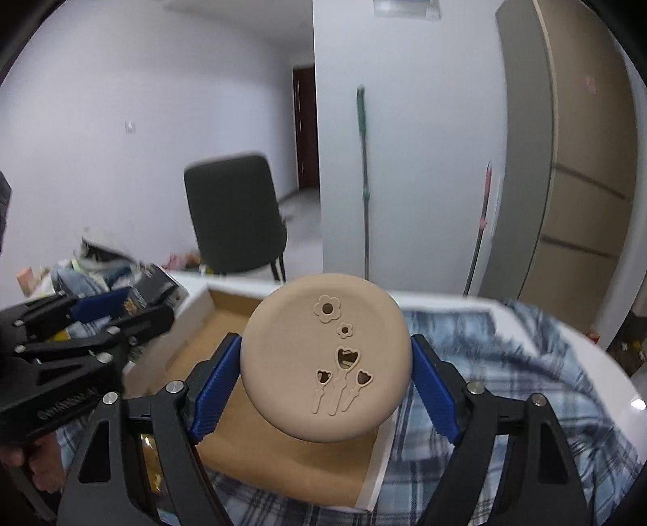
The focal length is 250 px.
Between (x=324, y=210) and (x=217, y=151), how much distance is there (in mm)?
1528

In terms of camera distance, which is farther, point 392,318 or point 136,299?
point 136,299

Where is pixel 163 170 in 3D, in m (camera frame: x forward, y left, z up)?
(1.533, 1.237, 0.775)

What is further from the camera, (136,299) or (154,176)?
(154,176)

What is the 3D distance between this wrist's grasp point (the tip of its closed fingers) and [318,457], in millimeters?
119

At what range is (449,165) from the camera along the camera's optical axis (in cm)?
100.8

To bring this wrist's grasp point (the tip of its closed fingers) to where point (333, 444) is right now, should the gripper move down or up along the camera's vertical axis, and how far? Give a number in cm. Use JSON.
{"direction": "down", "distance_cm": 10.8}

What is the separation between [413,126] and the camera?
0.971 metres

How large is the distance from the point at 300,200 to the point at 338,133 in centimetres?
267.3

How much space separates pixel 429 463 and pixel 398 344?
146 millimetres

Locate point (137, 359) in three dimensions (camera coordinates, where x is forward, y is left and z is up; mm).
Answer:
(188, 187, -90)

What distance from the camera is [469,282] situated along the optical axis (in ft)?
3.073

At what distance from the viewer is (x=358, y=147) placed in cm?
111.2

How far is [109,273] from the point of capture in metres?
0.384

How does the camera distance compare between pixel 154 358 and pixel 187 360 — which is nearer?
pixel 154 358

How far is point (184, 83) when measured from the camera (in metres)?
1.411

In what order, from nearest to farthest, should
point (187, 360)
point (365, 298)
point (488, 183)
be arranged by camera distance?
point (365, 298) < point (187, 360) < point (488, 183)

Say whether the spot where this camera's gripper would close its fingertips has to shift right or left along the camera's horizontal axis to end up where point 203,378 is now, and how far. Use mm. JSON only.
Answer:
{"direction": "left", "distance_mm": 48}

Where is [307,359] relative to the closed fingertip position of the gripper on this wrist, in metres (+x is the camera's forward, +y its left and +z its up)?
(-0.026, 0.008, -0.002)

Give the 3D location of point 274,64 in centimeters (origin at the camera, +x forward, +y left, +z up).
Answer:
(256.2, 67.7, 288.5)

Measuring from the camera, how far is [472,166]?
0.962m

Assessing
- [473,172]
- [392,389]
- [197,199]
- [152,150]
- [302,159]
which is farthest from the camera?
[302,159]

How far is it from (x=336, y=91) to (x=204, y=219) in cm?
87.3

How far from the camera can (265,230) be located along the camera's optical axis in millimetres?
1068

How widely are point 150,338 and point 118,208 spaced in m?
1.736

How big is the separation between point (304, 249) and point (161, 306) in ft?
7.069

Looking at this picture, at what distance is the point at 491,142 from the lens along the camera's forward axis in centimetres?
86.6
